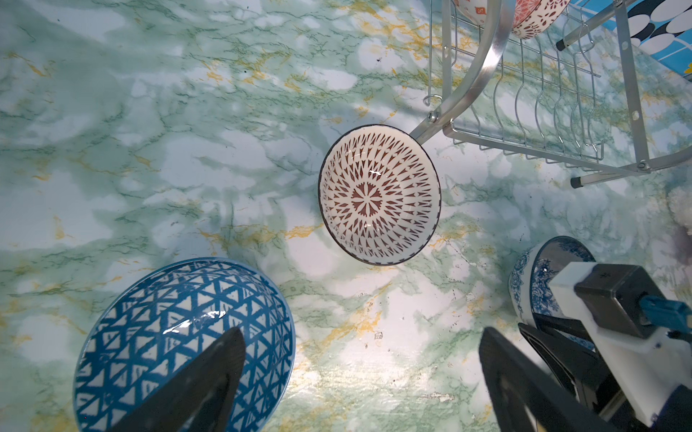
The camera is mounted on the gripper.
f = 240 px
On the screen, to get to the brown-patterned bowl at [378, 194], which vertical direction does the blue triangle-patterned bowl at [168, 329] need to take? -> up
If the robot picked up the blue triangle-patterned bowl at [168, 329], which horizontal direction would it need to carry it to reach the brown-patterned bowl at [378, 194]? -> right
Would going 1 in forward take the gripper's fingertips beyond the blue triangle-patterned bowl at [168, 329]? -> no
